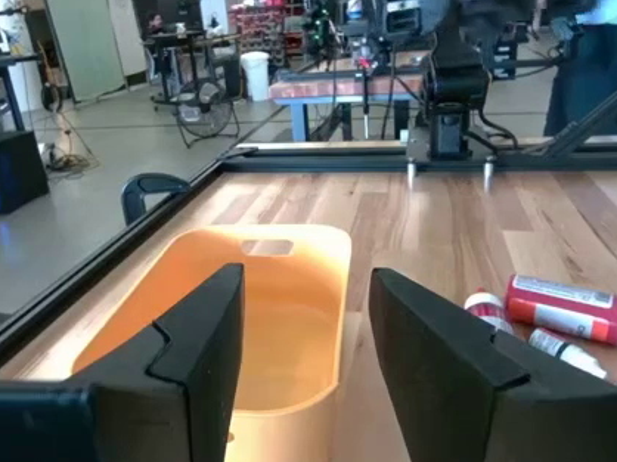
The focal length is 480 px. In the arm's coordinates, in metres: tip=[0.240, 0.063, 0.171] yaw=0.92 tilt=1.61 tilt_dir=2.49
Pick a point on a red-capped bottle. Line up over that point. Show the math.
Red-capped bottle: pixel (586, 313)
Spot straight below the gripper: below the image
Offset right in the image: about 0.198 m
Offset up in the image: about 0.200 m
Image right, in the arm's axes = (cos(yaw), sin(yaw)) = (cos(0.92), sin(0.92)) = (0.606, 0.796)
Image up, in the arm's axes = (-sin(yaw), cos(yaw)) = (-0.796, 0.606)
Move = offset right * image right + offset up * image up = 0.198 * (0.606, 0.796) + 0.200 * (-0.796, 0.606) = (-0.039, 0.279) m
Target = tip + move = (0.240, 0.063) + (-0.039, 0.279) = (0.201, 0.342) m
Length of the move = sqrt((-0.039)^2 + 0.279^2) = 0.282 m
Lined up already (within 0.02 m)? 0.282 >= 0.02, so no
